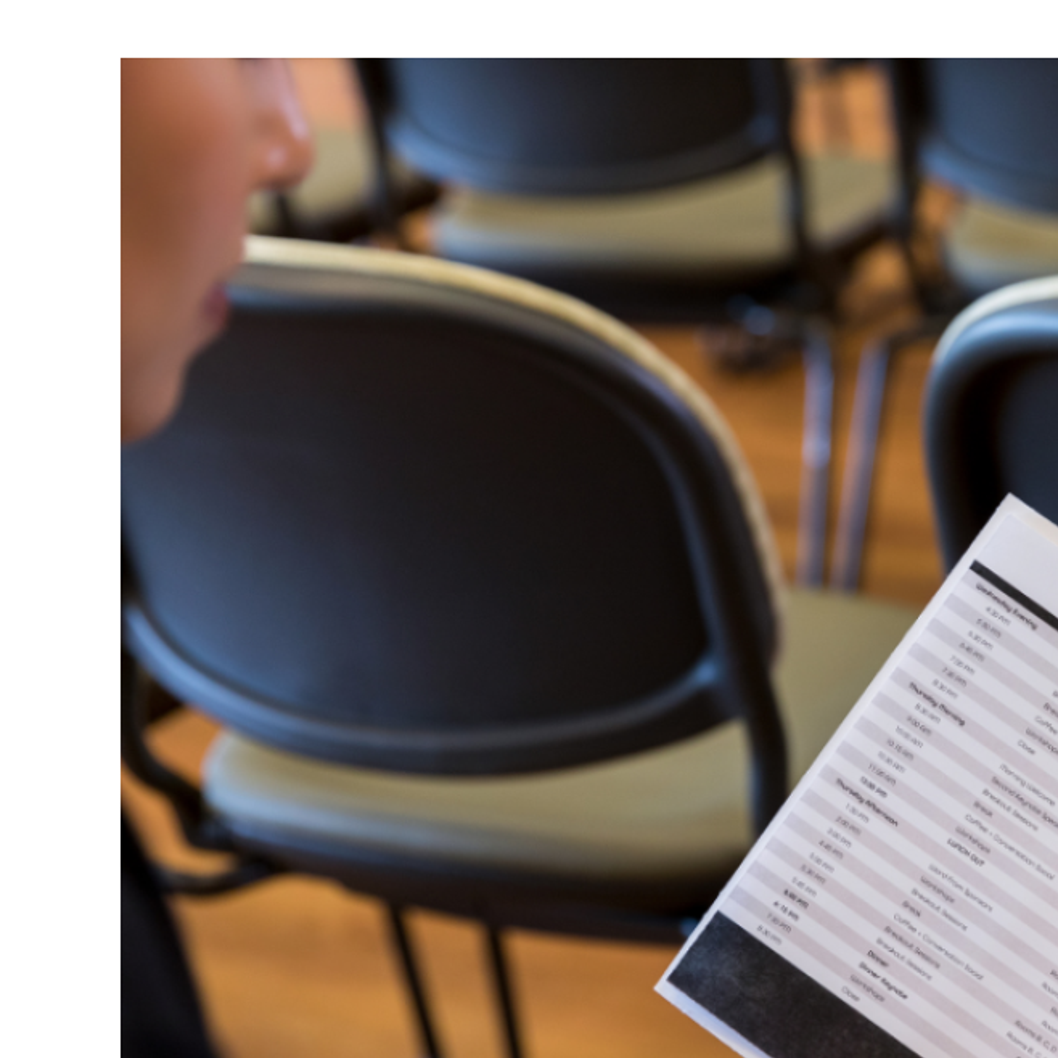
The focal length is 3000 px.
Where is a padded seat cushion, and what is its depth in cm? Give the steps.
Pixel: (576, 801)
Edge pixels: (230, 825), (910, 623)
Size in pixels = √((910 − 230)² + (825 − 623)²) = 709 px
Real size ≈ 34.9 cm
Depth = focal length × real size ÷ size in pixels = 3000 × 34.9 ÷ 709 = 147.7 cm
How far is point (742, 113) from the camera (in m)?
2.19
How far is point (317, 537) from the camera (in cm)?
137.5
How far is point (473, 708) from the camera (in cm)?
141.5
